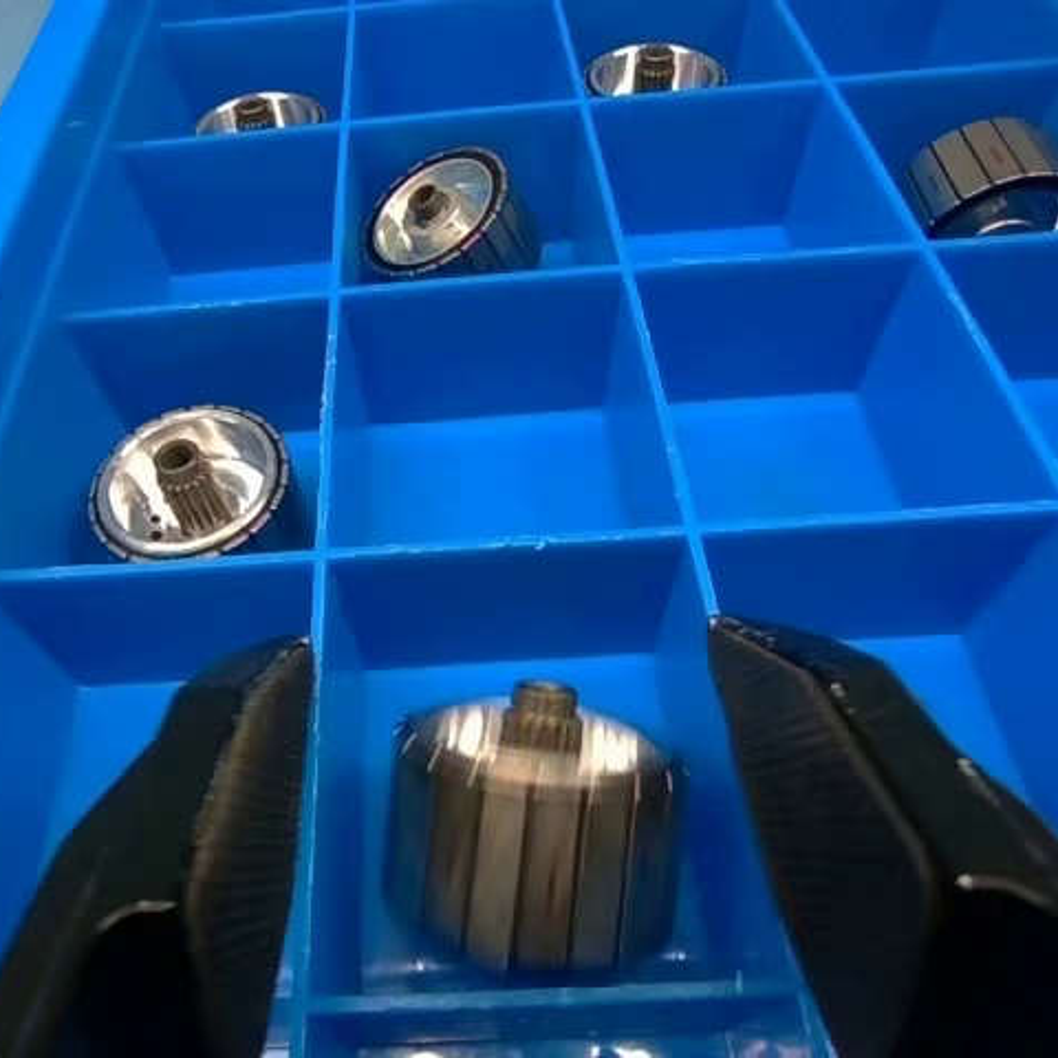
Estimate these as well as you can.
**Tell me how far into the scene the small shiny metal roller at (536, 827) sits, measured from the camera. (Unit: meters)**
0.105

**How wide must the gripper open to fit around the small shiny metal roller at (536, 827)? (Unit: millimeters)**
39

